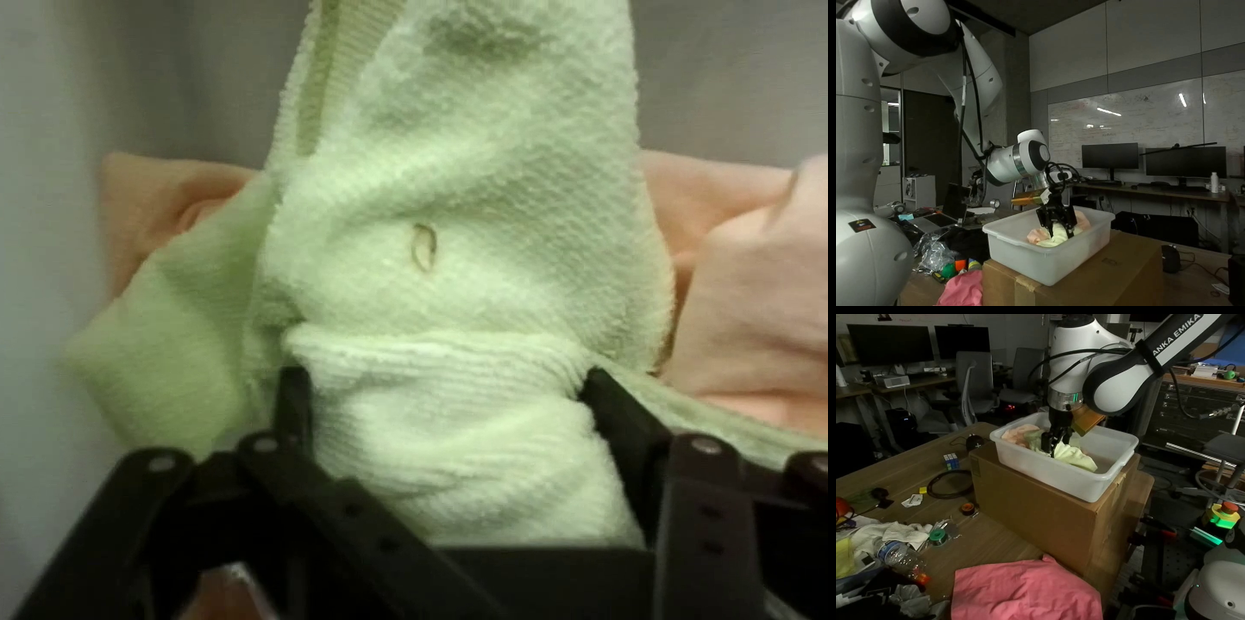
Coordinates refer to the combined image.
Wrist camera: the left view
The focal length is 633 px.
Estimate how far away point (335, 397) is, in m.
0.14
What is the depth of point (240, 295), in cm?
17.0
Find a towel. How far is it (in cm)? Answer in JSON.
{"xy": [460, 446], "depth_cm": 13.4}
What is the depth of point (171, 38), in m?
0.17
